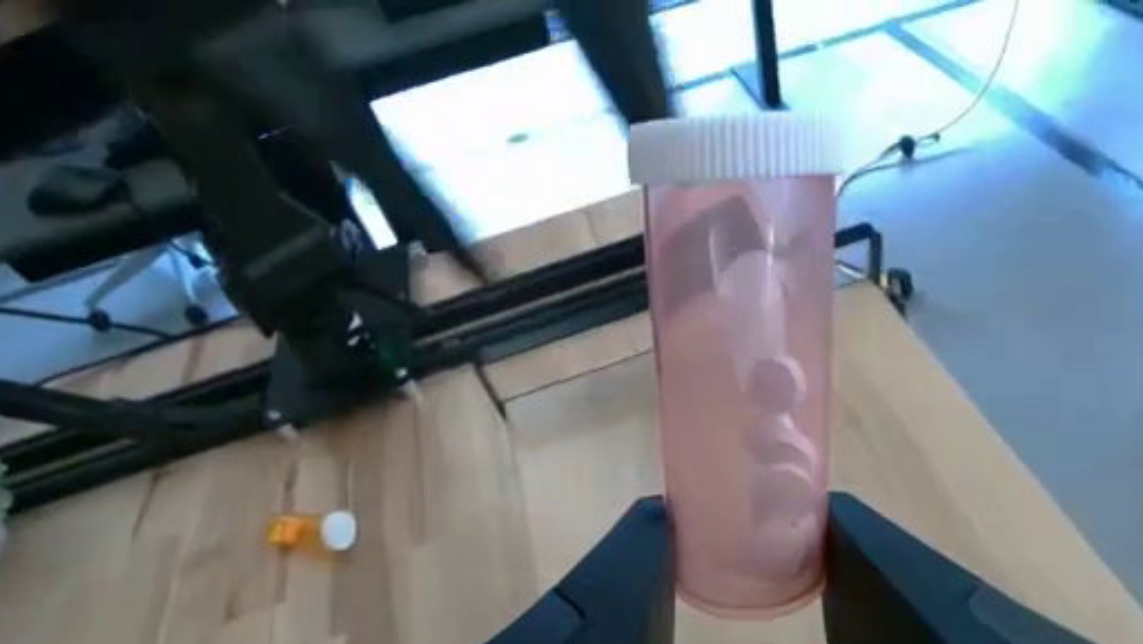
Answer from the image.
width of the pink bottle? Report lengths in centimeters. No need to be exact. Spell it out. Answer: Two centimetres
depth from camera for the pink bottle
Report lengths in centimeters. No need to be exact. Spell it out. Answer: Nine centimetres
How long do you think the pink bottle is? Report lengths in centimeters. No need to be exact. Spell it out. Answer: Six centimetres
